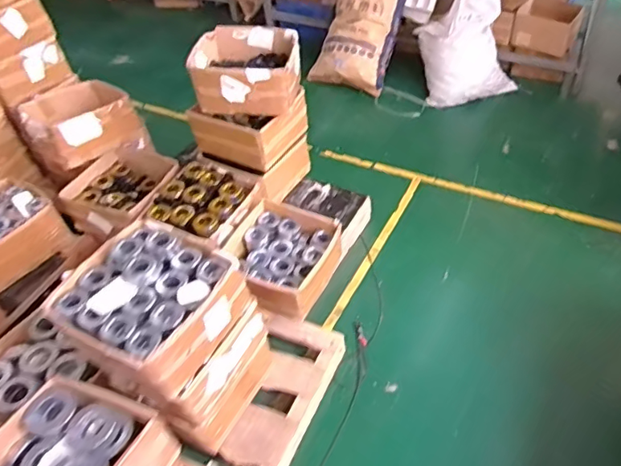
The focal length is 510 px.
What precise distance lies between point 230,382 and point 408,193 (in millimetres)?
1197

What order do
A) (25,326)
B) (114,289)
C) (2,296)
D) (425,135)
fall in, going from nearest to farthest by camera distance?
1. (114,289)
2. (25,326)
3. (2,296)
4. (425,135)

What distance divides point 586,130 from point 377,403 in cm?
170.6

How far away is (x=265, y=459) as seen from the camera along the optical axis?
4.757 ft

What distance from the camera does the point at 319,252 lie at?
5.629 feet

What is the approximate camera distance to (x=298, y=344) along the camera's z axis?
1.67 m

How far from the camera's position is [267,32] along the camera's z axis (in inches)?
75.69

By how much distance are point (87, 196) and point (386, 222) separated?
1130mm

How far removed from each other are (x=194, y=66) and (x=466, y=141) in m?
1.32

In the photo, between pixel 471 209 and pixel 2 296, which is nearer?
pixel 2 296

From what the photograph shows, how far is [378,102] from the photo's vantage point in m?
2.75

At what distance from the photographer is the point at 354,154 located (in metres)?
2.46

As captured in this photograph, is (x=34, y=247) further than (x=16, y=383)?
Yes

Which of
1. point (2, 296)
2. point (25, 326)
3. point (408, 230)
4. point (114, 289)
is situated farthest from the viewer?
point (408, 230)

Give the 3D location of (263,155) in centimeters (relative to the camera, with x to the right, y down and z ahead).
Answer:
(-15.0, -27.7, 187.0)

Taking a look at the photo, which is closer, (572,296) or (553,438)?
(553,438)

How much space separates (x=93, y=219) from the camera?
1.96 m

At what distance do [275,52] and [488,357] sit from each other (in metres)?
1.35

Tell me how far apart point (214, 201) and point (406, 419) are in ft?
3.19

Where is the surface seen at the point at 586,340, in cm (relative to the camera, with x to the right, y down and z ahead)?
(94.7, 36.8, 160.4)

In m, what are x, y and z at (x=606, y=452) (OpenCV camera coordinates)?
(0.852, 0.634, 1.338)

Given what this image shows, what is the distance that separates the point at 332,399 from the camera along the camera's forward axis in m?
1.60

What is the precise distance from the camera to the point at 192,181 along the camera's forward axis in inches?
76.31
